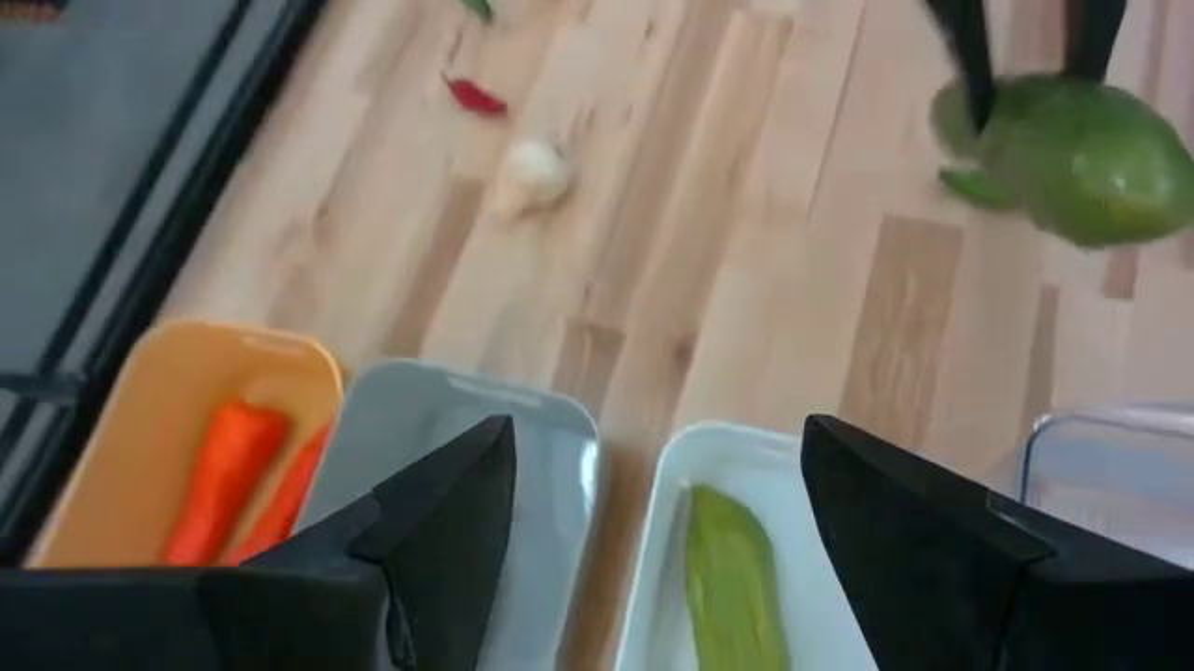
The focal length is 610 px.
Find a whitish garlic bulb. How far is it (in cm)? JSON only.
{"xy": [532, 185], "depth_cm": 39.3}
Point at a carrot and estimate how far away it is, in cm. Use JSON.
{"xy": [247, 429], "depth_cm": 37.3}
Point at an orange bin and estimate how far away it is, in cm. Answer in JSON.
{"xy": [200, 364], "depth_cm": 37.6}
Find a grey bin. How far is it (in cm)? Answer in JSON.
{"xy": [413, 403], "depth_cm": 35.2}
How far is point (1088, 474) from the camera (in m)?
0.309
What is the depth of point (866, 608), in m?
0.085
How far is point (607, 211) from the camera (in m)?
0.411
